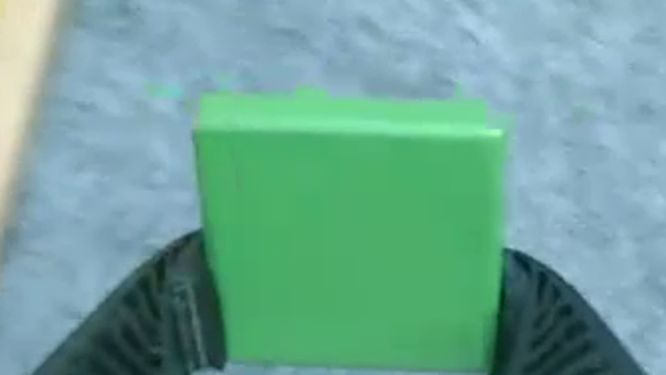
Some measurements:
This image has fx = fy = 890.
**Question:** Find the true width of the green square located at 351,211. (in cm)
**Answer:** 4 centimetres.

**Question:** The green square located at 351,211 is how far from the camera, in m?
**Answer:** 0.11 metres.

